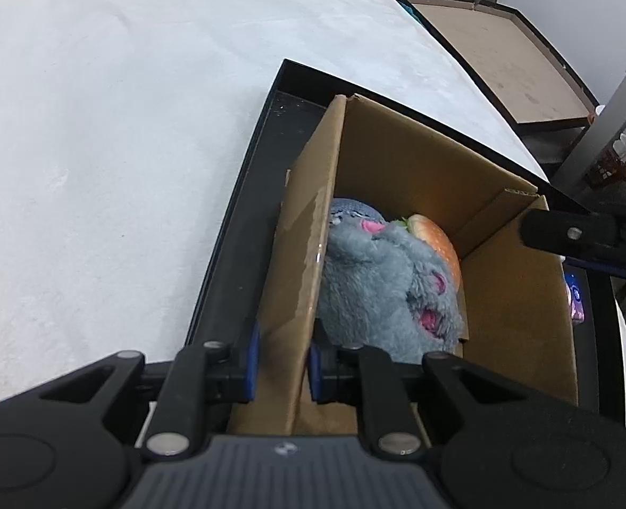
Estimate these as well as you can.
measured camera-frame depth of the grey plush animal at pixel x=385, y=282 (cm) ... 17.5
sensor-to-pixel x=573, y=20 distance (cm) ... 64.3
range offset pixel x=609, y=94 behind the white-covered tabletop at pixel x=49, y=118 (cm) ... 40.0
